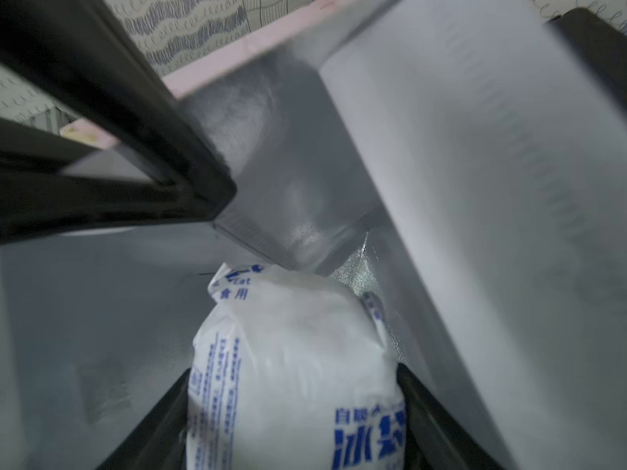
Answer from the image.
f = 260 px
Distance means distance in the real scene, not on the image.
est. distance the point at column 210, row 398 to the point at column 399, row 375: 2 in
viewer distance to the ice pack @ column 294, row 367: 3 in
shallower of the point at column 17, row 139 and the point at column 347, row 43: the point at column 17, row 139
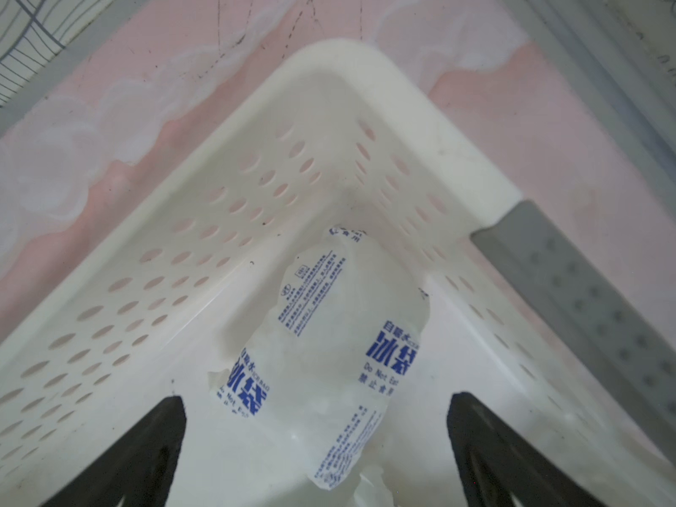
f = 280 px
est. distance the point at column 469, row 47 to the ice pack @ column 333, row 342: 6 in
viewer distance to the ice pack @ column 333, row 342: 5 in
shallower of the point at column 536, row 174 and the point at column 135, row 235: the point at column 135, row 235
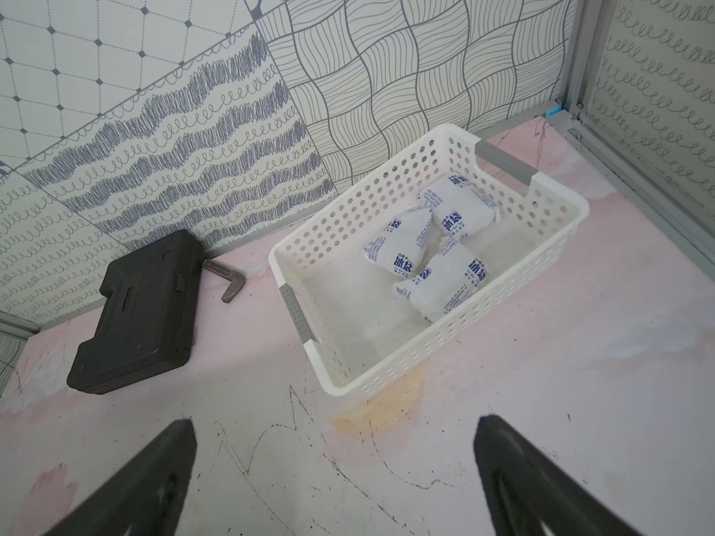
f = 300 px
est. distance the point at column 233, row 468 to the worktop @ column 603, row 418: 15 in
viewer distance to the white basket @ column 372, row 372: 11 in
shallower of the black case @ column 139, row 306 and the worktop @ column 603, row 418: the worktop
